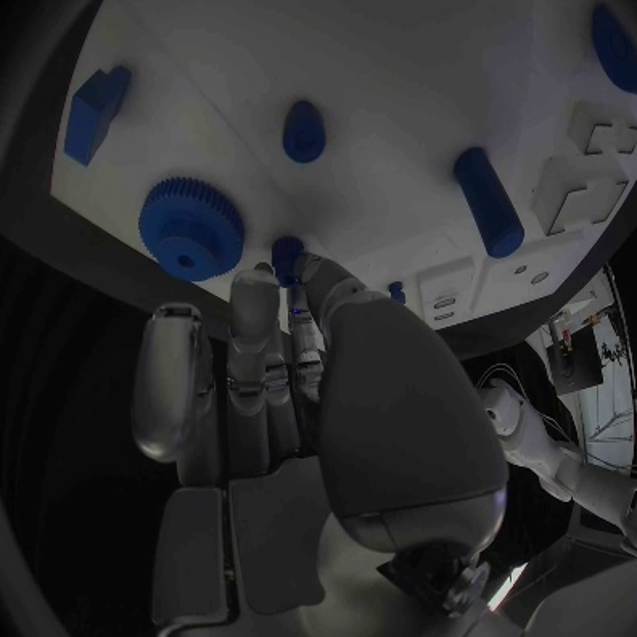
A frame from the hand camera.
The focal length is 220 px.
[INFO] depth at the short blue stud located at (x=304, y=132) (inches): 2.3
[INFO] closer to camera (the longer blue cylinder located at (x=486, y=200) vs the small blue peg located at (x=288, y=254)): longer blue cylinder
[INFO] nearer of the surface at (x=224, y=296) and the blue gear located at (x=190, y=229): blue gear located at (x=190, y=229)
